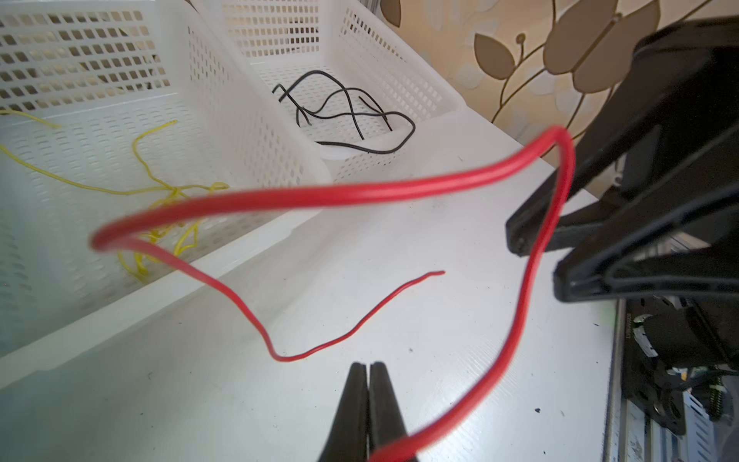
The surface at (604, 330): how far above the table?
0.0 cm

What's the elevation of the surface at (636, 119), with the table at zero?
24.9 cm

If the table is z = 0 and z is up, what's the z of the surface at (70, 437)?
0.0 cm

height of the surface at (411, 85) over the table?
7.4 cm

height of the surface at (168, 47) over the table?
5.9 cm

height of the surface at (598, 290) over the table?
22.1 cm

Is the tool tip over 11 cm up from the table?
yes

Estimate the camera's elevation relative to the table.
27.9 cm

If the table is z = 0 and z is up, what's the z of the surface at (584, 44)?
15.8 cm

